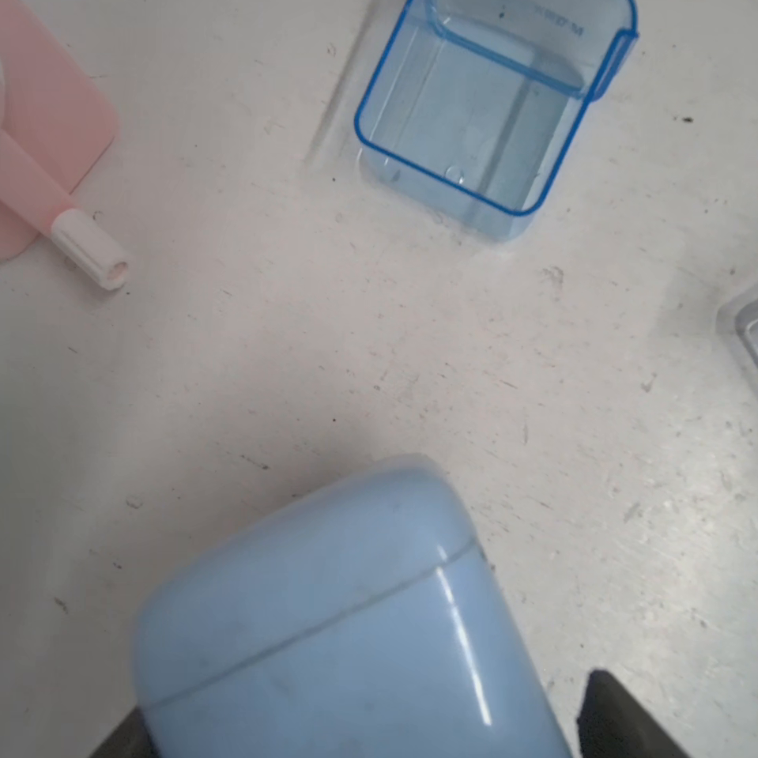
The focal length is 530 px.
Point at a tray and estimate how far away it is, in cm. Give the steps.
Pixel: (481, 99)
Opposite edges: (395, 24), (580, 124)
Apparent size = sqrt((580 - 395)^2 + (124 - 24)^2) = 210 px
Actual size: about 6.2 cm
Distance from the camera = focal length * actual size / apparent size = 530 * 6.2 / 210 = 15.6 cm
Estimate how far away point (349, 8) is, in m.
0.164
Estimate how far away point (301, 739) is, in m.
0.068
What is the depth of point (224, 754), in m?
0.069
